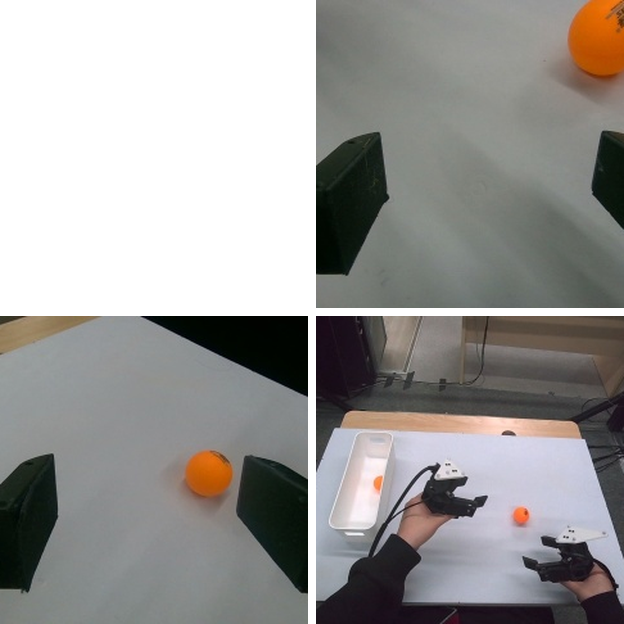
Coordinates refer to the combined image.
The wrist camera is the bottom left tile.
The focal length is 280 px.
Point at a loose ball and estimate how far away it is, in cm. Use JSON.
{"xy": [209, 473], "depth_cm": 22.9}
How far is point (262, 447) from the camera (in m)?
0.307
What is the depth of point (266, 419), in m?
0.340
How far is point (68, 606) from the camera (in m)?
0.184
